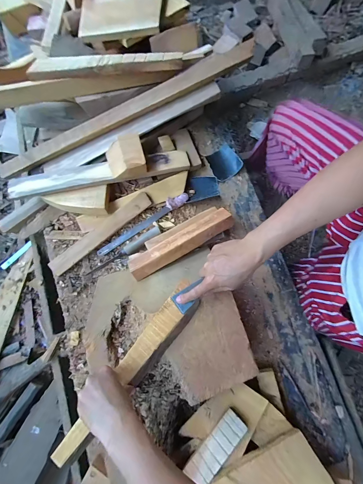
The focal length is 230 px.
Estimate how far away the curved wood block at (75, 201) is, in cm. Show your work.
Edge pixels: (41, 197), (109, 190)
True size ~ 19.1 cm
Size in pixels = sqrt((109 - 41)**2 + (197 - 190)**2) = 68 px
Depth = focal length * true size / size in pixels = 230 * 19.1 / 68 = 64.6 cm
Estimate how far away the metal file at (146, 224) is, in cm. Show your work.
Edge pixels: (96, 253), (187, 194)
True size ~ 30.8 cm
Size in pixels = sqrt((187 - 96)**2 + (253 - 194)**2) = 108 px
Depth = focal length * true size / size in pixels = 230 * 30.8 / 108 = 65.6 cm
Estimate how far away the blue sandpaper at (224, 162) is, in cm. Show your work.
Edge pixels: (216, 151), (234, 176)
True size ~ 9.4 cm
Size in pixels = sqrt((234 - 216)**2 + (176 - 151)**2) = 31 px
Depth = focal length * true size / size in pixels = 230 * 9.4 / 31 = 69.7 cm
